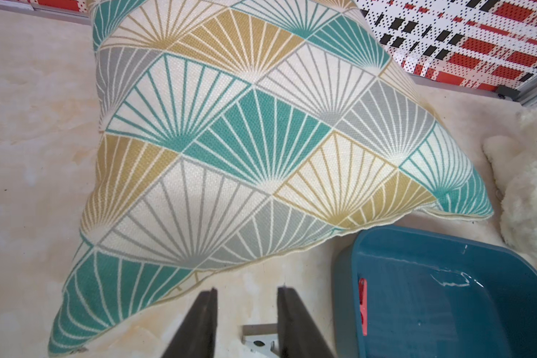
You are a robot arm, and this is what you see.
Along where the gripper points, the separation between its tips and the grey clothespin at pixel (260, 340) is 8 centimetres.
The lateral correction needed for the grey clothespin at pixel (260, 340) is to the right.
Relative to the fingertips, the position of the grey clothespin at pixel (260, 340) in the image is lower.
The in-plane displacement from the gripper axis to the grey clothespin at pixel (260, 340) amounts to 2 centimetres right and 18 centimetres down.
